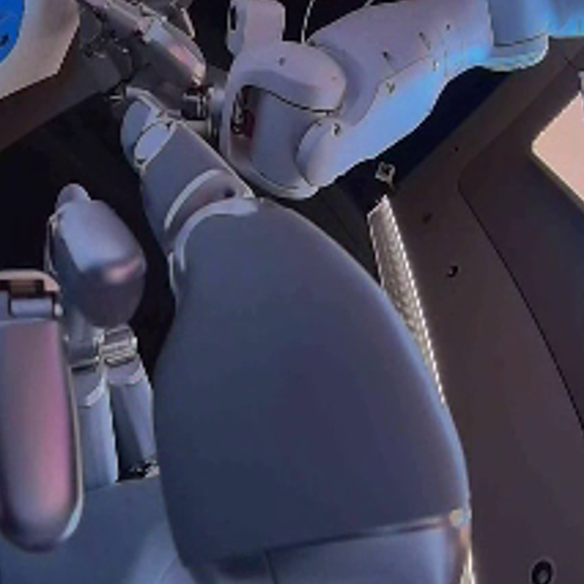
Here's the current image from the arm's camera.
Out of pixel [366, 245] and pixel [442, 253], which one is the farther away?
pixel [366, 245]
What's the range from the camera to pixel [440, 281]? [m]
2.02 m
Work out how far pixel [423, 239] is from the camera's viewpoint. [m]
2.29 m
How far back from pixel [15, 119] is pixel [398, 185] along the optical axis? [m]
2.48 m
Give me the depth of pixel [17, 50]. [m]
0.22 m
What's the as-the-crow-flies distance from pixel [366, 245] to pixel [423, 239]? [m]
0.42 m
